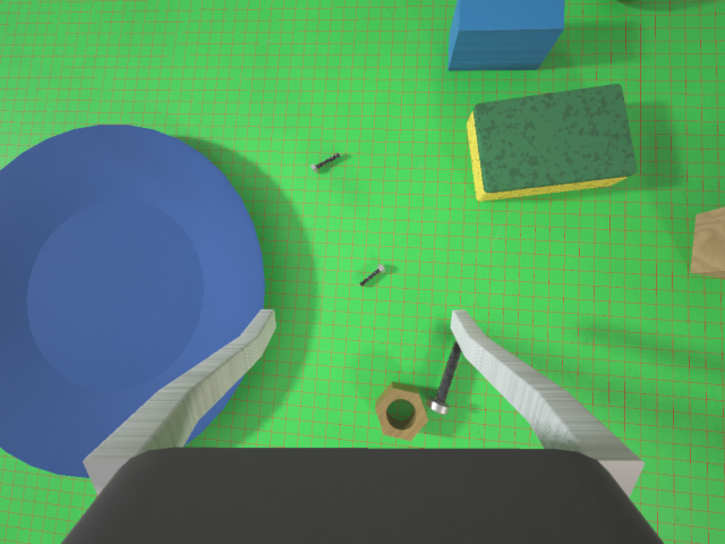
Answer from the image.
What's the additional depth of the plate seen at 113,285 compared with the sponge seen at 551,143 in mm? 41 millimeters.
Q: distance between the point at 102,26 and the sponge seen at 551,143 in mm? 390 millimeters.
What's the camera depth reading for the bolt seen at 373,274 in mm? 235 millimeters.
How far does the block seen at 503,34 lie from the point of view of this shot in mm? 210 millimeters.
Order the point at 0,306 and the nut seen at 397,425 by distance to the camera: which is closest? The nut seen at 397,425.
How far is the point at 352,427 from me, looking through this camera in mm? 231 millimeters.
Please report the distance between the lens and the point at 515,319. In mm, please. 228 millimeters.
